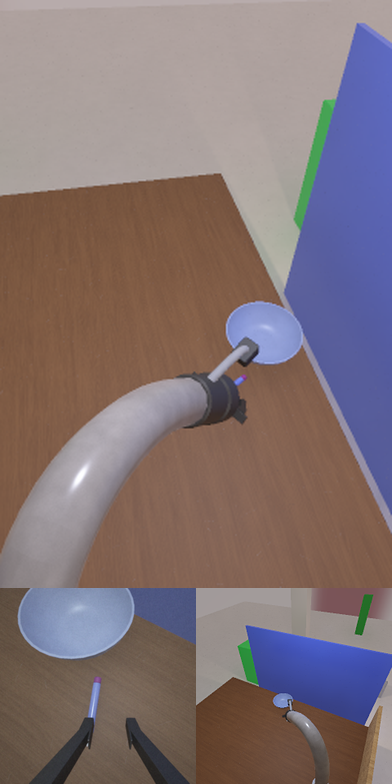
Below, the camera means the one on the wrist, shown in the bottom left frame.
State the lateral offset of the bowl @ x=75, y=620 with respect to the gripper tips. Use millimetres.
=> Close to 61mm left.
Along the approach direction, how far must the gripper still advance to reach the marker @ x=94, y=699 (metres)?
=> Around 0.037m to go.
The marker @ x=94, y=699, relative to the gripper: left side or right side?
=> For the marker @ x=94, y=699, it's left.
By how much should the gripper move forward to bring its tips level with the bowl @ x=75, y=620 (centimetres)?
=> 13.5cm ahead.
